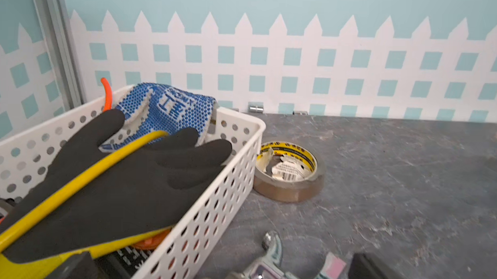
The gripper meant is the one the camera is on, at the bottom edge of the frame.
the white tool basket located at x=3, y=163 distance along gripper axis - 14.9 centimetres.
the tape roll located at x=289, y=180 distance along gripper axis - 19.8 centimetres.
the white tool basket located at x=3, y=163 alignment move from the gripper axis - 20.5 centimetres left, 6.4 centimetres down.
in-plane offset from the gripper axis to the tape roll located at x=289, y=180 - 8.9 centimetres right, 12.2 centimetres down.
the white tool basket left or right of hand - Left.
